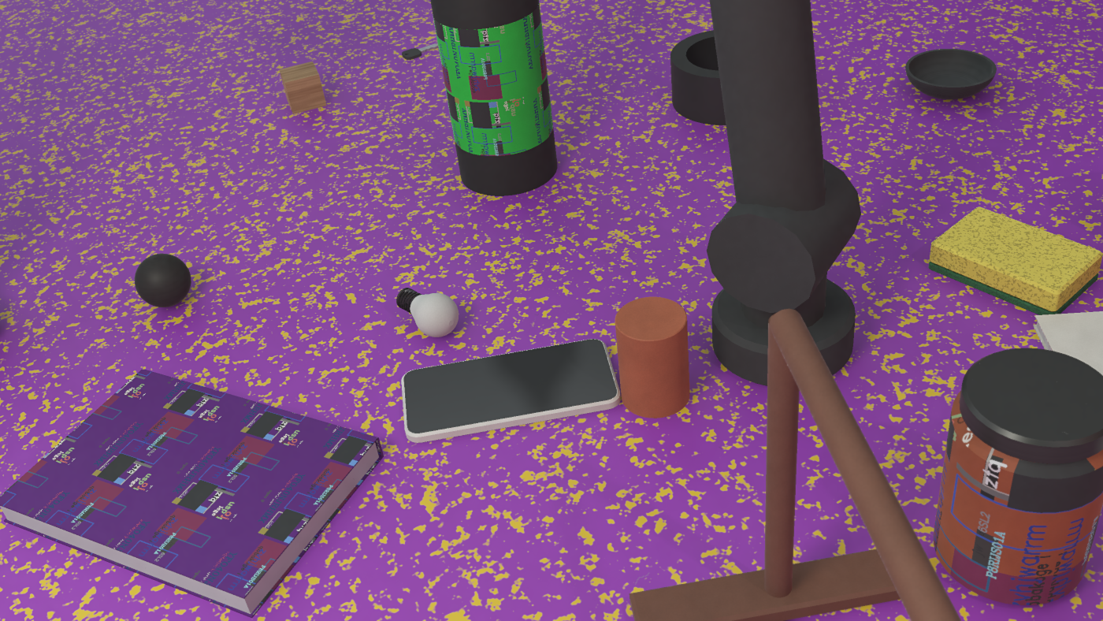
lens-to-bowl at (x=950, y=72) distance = 43.1 inches.
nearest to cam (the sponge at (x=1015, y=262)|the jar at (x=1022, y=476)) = The jar.
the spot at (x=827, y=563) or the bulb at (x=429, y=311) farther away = The bulb at (x=429, y=311).
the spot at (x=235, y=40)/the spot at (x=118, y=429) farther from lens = The spot at (x=235, y=40).
